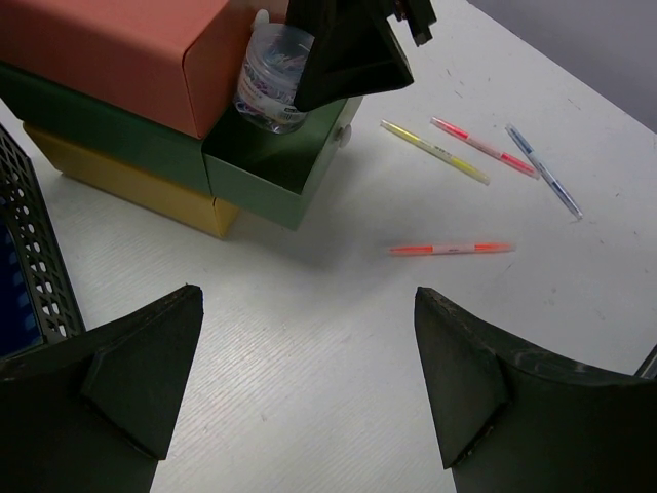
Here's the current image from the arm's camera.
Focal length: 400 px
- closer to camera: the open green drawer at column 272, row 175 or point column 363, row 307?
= open green drawer at column 272, row 175
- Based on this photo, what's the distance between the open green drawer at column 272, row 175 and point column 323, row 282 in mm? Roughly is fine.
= 150
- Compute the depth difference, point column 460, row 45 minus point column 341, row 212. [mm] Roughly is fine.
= 159
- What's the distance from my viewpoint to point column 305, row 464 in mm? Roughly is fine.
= 336
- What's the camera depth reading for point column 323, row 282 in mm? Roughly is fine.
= 412
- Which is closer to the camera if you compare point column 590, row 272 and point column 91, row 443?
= point column 91, row 443
